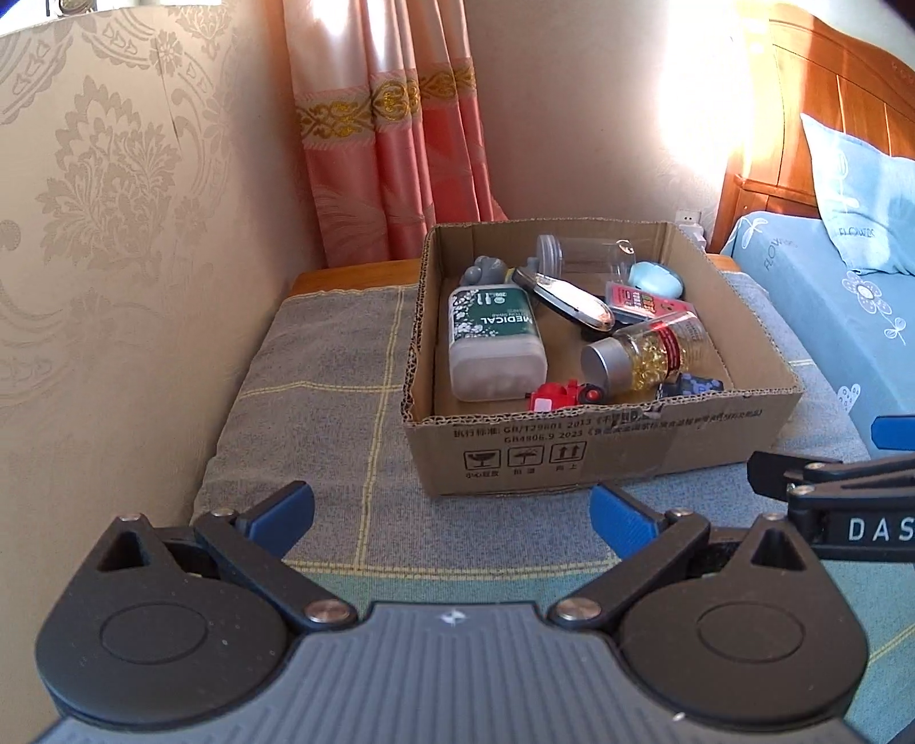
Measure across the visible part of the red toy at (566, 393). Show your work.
Physical span ~ 4.8 cm
Opposite edges: (529, 399), (602, 389)
Span in pixels = sqrt((602 - 529)**2 + (399 - 389)**2) = 74 px
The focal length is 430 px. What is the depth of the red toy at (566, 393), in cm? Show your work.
Distance = focal length * physical span / span in pixels = 430 * 4.8 / 74 = 27.9 cm
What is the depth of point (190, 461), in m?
0.297
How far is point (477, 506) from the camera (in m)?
0.264
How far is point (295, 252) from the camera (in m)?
0.513
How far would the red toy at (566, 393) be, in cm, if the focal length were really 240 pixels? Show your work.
Distance = focal length * physical span / span in pixels = 240 * 4.8 / 74 = 15.6 cm
